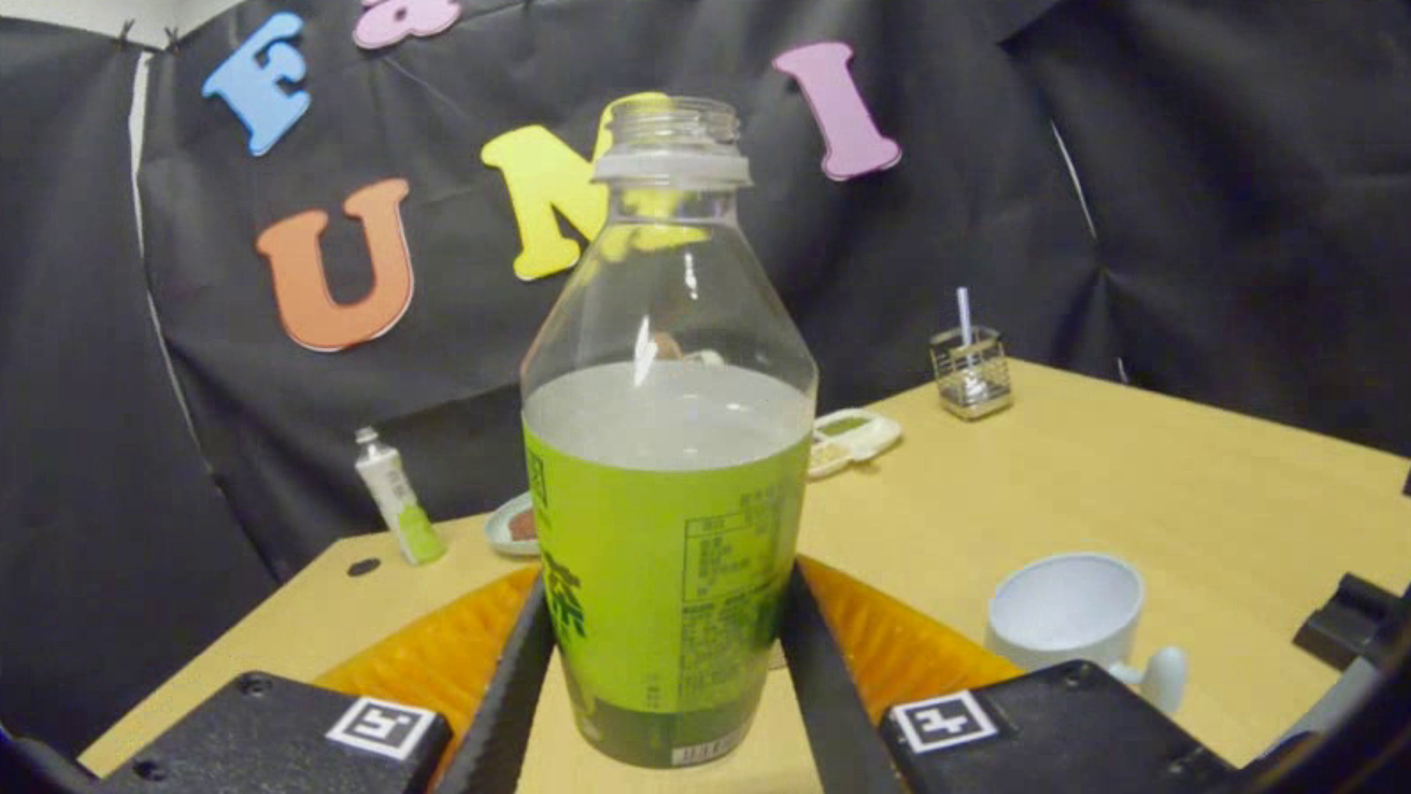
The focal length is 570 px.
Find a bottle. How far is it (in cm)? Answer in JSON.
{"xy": [666, 370], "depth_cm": 9.6}
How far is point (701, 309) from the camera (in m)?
0.100
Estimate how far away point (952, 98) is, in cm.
87.7
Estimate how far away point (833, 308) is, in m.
0.897
